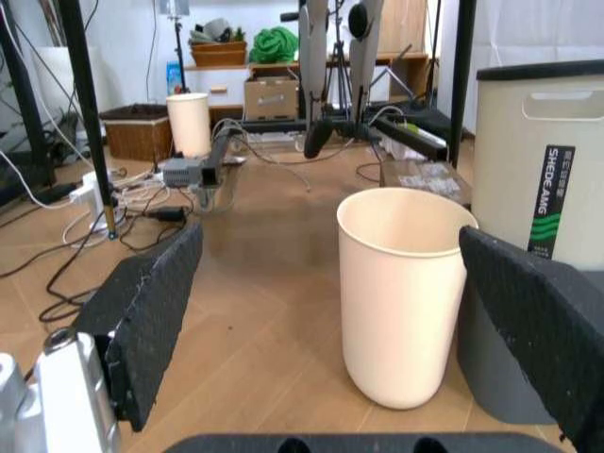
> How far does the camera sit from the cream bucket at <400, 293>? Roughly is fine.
About 45 centimetres
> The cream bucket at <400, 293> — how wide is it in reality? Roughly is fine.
About 19 centimetres
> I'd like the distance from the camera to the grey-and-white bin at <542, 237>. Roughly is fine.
About 42 centimetres
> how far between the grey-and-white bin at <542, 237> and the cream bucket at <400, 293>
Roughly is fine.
About 20 centimetres
